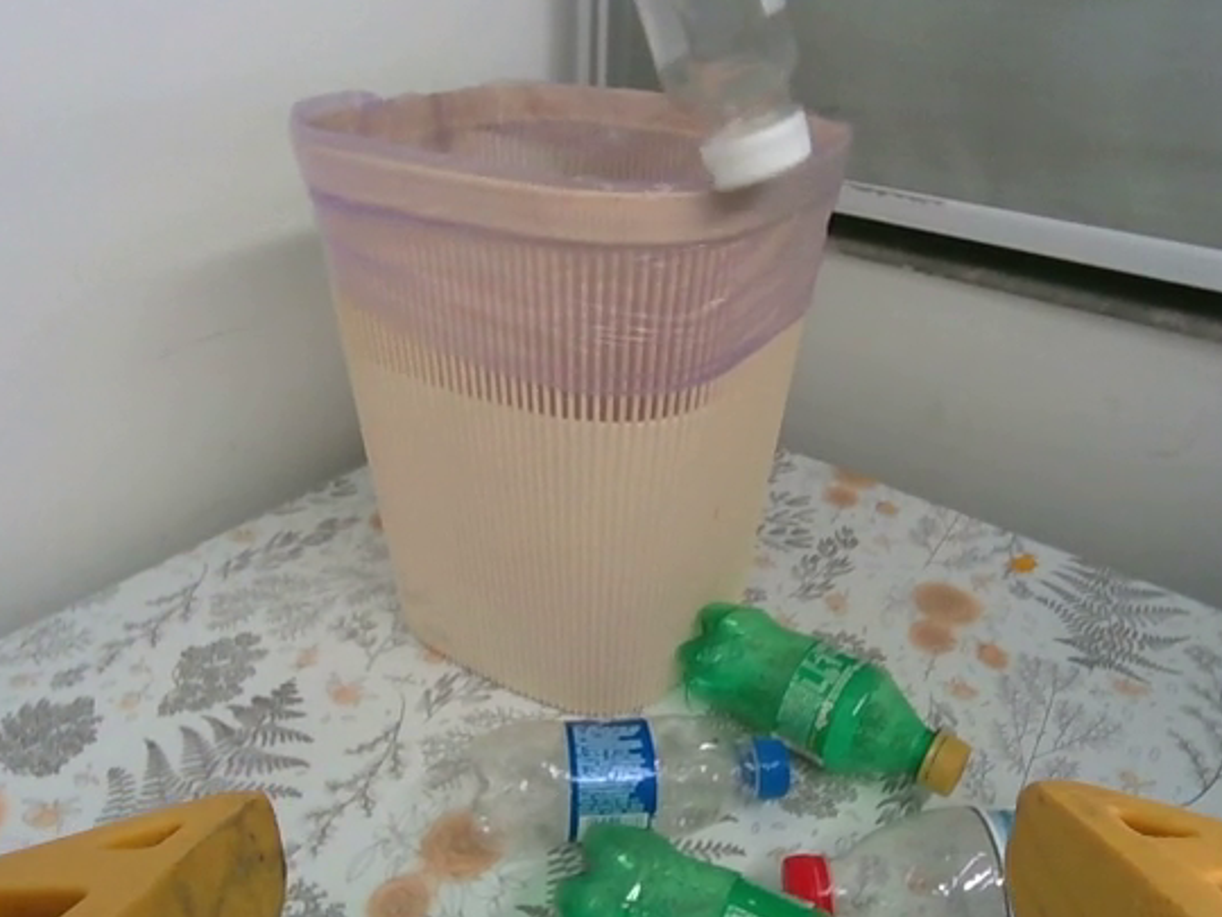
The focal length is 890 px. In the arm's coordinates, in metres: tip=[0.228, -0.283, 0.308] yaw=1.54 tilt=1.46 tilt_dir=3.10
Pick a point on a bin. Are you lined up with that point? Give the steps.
Bin: pixel (571, 524)
Where the gripper would land if it went straight down: below the picture
Gap right in the picture ≈ -0.027 m
Gap up in the picture ≈ 0.306 m
Picture right, in the arm's axes = (cos(yaw), sin(yaw)) = (cos(1.54), sin(1.54)) = (0.031, 1.000)
Picture up, in the arm's axes = (-sin(yaw), cos(yaw)) = (-1.000, 0.031)
Move = gap right × picture right + gap up × picture up = -0.027 × (0.031, 1.000) + 0.306 × (-1.000, 0.031) = (-0.307, -0.018) m
Goal = tip + move = (0.228, -0.283) + (-0.307, -0.018) = (-0.079, -0.301) m
Length of the move = √((-0.307)² + (-0.018)²) = 0.308 m
Lined up (within 0.02 m)? 0.308 ≥ 0.02, so no
